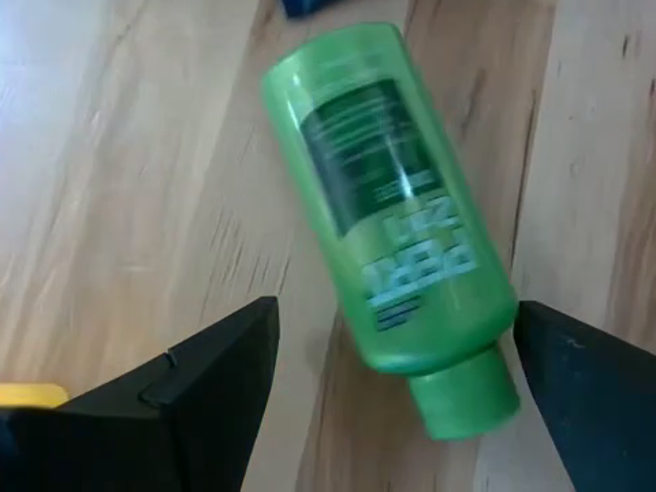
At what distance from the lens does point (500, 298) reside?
0.310ft

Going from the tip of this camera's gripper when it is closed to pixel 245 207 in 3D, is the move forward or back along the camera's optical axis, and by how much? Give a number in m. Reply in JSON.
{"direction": "forward", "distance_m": 0.019}

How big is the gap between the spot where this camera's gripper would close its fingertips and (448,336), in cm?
1.8

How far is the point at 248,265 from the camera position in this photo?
0.12 meters

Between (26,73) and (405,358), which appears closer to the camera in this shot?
(405,358)

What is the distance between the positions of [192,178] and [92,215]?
2.9 centimetres

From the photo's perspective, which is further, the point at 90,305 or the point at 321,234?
the point at 90,305

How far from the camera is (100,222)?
12.8cm

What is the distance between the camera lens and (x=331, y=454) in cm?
11.5

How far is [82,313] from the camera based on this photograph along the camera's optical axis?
12.4 centimetres

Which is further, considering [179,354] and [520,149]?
[520,149]

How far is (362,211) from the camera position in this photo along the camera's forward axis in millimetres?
99

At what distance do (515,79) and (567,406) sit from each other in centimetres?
9.5

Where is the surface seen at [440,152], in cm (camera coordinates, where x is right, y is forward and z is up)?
(2.6, 10.2, 2.2)

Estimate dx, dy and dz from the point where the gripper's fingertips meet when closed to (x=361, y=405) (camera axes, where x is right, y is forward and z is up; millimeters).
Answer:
(-9, 8, -22)

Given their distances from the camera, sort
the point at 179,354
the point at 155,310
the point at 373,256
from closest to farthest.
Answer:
the point at 179,354 → the point at 373,256 → the point at 155,310

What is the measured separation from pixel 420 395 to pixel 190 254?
2.83 inches

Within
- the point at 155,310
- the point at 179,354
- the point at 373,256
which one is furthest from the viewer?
the point at 155,310

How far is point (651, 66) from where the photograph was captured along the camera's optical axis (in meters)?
0.13

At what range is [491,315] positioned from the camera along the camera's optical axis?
0.09 meters

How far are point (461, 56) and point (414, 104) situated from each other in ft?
0.14

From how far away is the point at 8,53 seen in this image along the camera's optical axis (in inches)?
5.42

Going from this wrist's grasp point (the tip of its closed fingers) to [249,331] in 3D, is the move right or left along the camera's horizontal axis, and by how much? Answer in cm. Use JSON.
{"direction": "left", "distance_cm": 3.3}

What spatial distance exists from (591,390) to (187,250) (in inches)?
4.02

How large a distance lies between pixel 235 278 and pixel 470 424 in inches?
2.77

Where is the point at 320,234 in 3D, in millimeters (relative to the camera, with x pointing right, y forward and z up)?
(-2, 102, 3)

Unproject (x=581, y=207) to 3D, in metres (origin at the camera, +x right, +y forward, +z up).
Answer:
(0.073, 0.122, 0.011)
